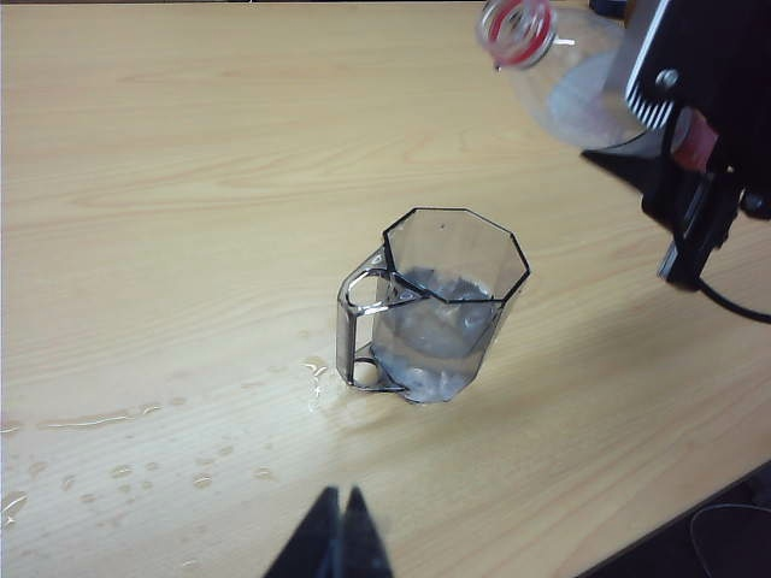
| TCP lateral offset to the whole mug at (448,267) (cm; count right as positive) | 4.0 |
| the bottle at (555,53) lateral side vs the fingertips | right |
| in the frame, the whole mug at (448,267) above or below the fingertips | above |
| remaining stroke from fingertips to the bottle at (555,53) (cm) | 21.5 |
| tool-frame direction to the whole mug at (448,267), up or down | down |
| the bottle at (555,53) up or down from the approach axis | up |
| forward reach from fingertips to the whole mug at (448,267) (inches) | 9.7 |
